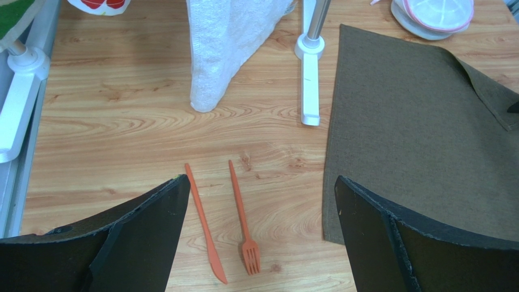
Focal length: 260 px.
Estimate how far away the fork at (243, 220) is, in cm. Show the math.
Real size ≈ 17.7 cm
Opposite edges: (228, 160), (256, 273)
Apparent size = √((256 − 228)² + (273 − 160)²) = 116 px
Distance = focal length × real size ÷ apparent size = 260 × 17.7 ÷ 116 = 39.7 cm
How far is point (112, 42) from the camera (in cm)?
49.4
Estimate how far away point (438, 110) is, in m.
0.547
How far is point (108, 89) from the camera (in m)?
0.457
